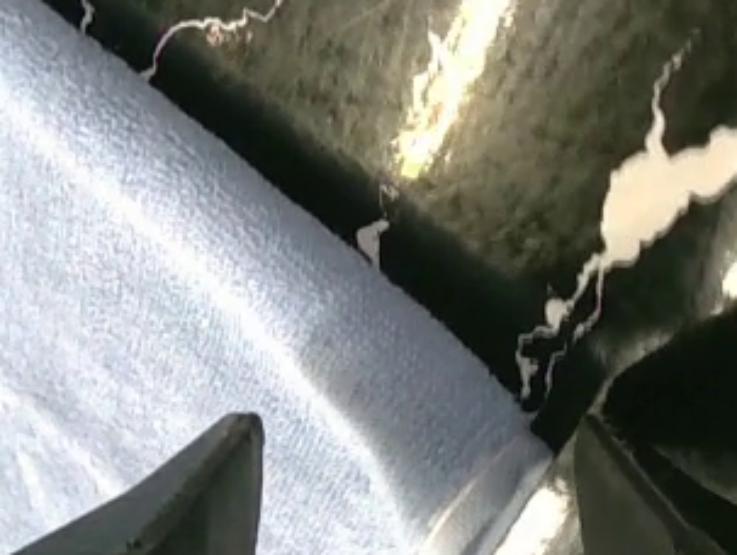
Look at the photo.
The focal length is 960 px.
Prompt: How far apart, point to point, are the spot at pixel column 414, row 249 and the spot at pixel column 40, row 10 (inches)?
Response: Roughly 3.6 inches.

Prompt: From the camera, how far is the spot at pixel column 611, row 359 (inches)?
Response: That's 5.7 inches.

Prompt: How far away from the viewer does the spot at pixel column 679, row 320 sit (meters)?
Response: The camera is 0.136 meters from the spot at pixel column 679, row 320.

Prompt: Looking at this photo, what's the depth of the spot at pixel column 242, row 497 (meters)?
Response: Maybe 0.133 meters.

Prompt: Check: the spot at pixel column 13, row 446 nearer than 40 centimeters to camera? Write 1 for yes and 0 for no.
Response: 1

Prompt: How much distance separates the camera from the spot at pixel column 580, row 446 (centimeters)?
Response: Depth: 14.4 centimeters.

